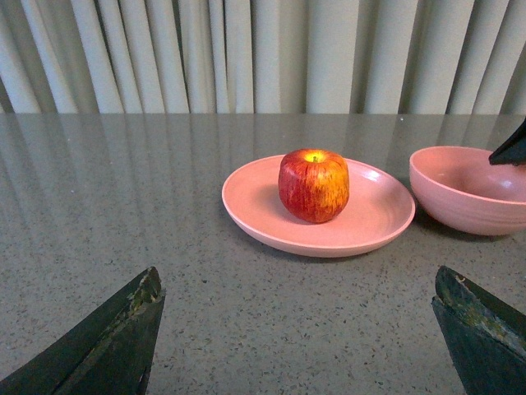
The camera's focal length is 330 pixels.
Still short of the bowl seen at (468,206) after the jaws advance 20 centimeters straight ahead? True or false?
False.
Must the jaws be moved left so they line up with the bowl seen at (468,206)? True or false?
False.
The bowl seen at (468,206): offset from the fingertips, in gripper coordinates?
17.2 centimeters to the right, 7.7 centimeters down and 16.7 centimeters forward.
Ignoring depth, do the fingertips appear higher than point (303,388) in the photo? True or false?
True.
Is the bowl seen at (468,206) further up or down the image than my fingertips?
Up.
